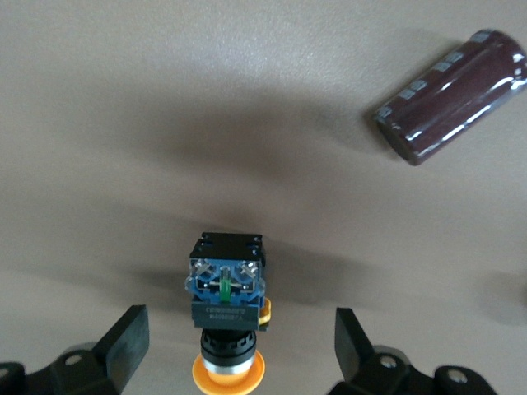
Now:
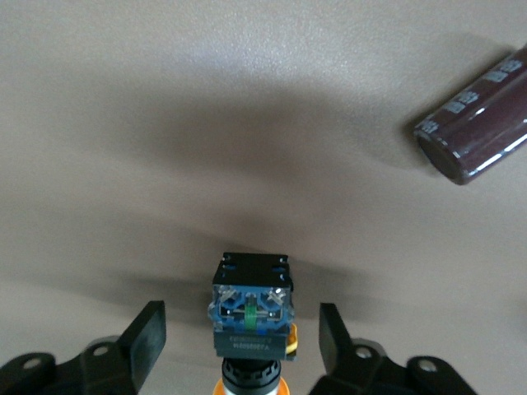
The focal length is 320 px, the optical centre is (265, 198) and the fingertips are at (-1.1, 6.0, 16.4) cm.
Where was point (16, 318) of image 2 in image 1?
[17, 309]
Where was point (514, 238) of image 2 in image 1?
[470, 218]
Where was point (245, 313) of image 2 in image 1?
[220, 285]
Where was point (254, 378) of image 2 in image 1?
[230, 348]
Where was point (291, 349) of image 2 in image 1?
[264, 320]
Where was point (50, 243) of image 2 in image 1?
[48, 235]
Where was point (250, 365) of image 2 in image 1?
[226, 336]
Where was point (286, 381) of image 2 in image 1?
[261, 353]
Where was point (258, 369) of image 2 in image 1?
[233, 340]
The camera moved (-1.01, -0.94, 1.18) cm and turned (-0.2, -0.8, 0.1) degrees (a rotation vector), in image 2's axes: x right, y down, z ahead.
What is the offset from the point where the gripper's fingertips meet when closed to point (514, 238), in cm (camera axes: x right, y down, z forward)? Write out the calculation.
Same point in image 1: (470, 218)
Lens distortion: small
With the camera's turn undone = (470, 218) rotated by (0.2, 0.8, -0.1) degrees = (476, 217)
Disparity in x = 476 - 514 = -38 px
Pixels from centre = 476 - 265 = 211 px
Depth = (focal length · move right - pixels from centre · move ahead) / disparity = (320 · (-1.01) - 211 · 1.18) / (-38) = (-323.2 - 248.98) / (-38) = -572.18 / (-38) = 15.1 cm
Right of the camera ≈ 11.9 cm
Down from the camera ≈ 1.9 cm
Offset = (right, down, depth) - fingertips = (11.9, 1.9, 15.1) - (-1.1, 6.0, 16.4) = (13.0, -4.1, -1.3) cm
Between the fingers? no
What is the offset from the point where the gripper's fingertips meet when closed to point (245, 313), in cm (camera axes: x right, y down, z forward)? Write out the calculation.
Same point in image 1: (220, 285)
Lens distortion: small
With the camera's turn undone = (220, 285) rotated by (0.2, 0.8, -0.1) degrees = (225, 284)
Disparity in y = 284 - 313 = -29 px
Pixels from centre = 284 - 198 = 86 px
Depth = (focal length · move down - pixels from centre · move ahead) / disparity = (320 · (-0.94) - 86 · 1.18) / (-29) = (-300.8 - 101.48) / (-29) = -402.28 / (-29) = 13.9 cm
Right of the camera = (x - centre x) · depth / focal length = (245 - 265) · 13.9 / 320 = -0.9 cm
Down from the camera = (y - centre y) · depth / focal length = (313 - 198) · 13.9 / 320 = 5.0 cm
Offset = (right, down, depth) - fingertips = (-0.9, 5.0, 13.9) - (-1.1, 6.0, 16.4) = (0.2, -1.0, -2.5) cm
Between the fingers? maybe
